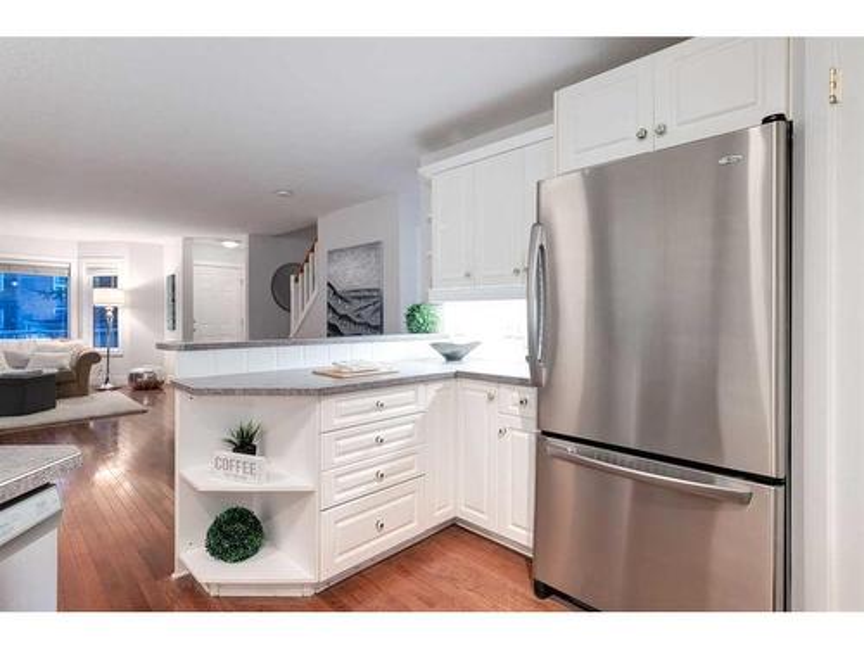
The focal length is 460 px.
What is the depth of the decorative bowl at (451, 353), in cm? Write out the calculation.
Opposite edges: (430, 345), (478, 345)
Real size ≈ 30.2 cm
Size in the image = 478 - 430 = 48 px
Depth = focal length · real size / size in the image = 460 · 30.2 / 48 = 289.4 cm
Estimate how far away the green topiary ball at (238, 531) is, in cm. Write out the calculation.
Opposite edges: (205, 534), (265, 534)
Real size ≈ 25.3 cm
Size in the image = 265 - 205 = 60 px
Depth = focal length · real size / size in the image = 460 · 25.3 / 60 = 194.0 cm
